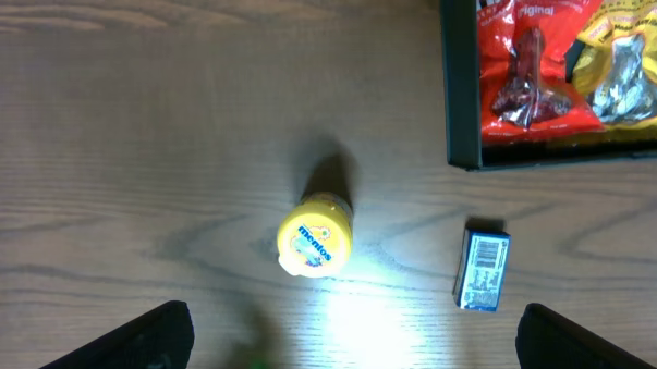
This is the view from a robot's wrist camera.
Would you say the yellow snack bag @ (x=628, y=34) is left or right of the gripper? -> Right
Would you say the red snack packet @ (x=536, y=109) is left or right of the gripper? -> Right
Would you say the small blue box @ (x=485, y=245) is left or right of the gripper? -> Right
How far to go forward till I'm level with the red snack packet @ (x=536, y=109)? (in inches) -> 8.3 in
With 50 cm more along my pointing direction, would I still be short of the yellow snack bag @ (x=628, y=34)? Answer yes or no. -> No
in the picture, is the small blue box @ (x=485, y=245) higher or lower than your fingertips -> Higher
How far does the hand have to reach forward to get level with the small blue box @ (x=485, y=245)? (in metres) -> 0.205 m
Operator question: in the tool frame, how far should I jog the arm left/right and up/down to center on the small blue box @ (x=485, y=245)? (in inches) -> Right 4.9 in, down 4.5 in
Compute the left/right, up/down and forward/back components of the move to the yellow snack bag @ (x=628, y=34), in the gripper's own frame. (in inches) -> Right 8.5 in, up 2.6 in, forward 9.1 in
